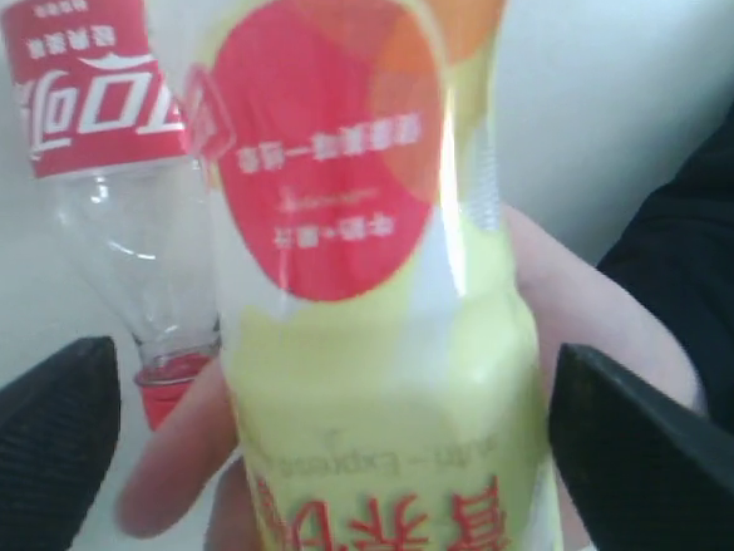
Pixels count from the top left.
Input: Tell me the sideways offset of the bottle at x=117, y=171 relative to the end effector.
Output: Left: 2.4 inches.
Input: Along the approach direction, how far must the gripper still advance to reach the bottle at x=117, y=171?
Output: 2.4 inches.
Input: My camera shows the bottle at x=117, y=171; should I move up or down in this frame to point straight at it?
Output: Up.
